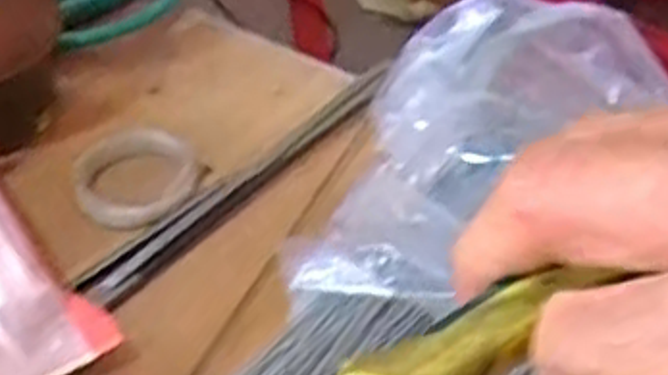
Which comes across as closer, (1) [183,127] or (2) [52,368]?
(2) [52,368]

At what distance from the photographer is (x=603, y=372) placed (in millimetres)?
178

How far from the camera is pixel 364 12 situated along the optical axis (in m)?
1.78

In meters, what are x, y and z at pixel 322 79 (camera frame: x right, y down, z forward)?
(-0.005, -0.047, 0.477)

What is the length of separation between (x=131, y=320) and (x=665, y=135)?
22.7 centimetres

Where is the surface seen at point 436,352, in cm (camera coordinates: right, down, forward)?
(1.8, 2.9, 19.4)

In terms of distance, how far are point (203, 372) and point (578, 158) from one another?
18.8cm

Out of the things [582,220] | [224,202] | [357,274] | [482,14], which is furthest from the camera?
[224,202]

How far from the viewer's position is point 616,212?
0.605 feet

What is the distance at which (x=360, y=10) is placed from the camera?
1.78m

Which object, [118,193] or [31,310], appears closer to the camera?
[31,310]

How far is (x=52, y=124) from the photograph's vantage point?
0.46m

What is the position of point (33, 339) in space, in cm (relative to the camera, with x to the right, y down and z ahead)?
(-9.5, 4.8, 34.4)

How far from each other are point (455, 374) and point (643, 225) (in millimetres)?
41

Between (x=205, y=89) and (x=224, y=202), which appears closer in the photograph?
(x=224, y=202)

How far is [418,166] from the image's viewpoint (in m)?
0.36

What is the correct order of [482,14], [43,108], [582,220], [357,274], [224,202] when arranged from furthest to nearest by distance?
1. [43,108]
2. [224,202]
3. [482,14]
4. [357,274]
5. [582,220]

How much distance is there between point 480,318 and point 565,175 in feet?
0.10

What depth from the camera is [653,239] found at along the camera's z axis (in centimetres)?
18.3

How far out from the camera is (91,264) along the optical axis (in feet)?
1.29

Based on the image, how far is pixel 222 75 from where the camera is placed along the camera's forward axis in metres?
0.48
